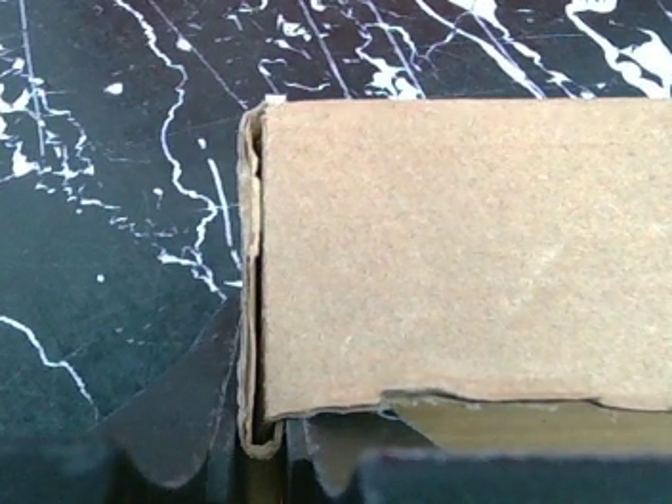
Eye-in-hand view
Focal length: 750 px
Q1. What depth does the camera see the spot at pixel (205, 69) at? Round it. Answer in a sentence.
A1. The camera sees the spot at pixel (205, 69) at a depth of 9 in.

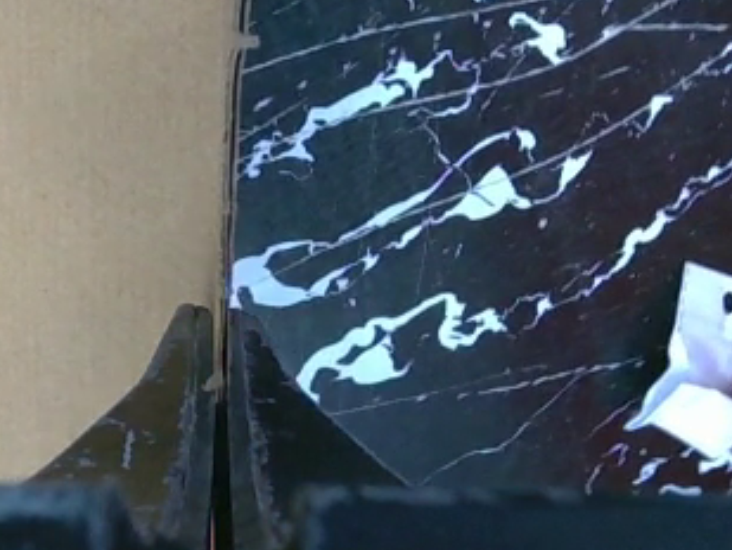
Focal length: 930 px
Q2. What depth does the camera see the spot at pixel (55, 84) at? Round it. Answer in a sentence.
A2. The camera sees the spot at pixel (55, 84) at a depth of 8 in.

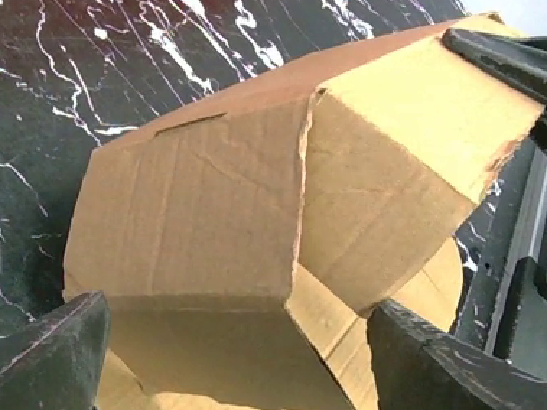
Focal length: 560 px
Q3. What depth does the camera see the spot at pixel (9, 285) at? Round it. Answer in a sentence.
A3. The camera sees the spot at pixel (9, 285) at a depth of 7 in.

